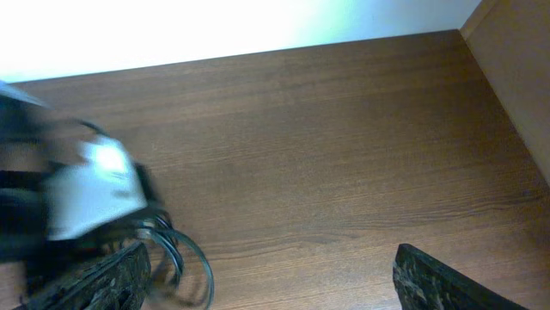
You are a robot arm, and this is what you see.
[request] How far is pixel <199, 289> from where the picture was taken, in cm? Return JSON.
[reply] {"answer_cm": 43.2}
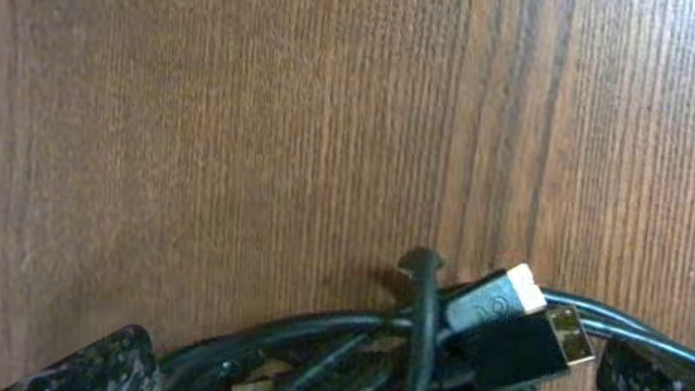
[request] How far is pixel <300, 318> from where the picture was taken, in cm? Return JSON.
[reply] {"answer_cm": 14.5}
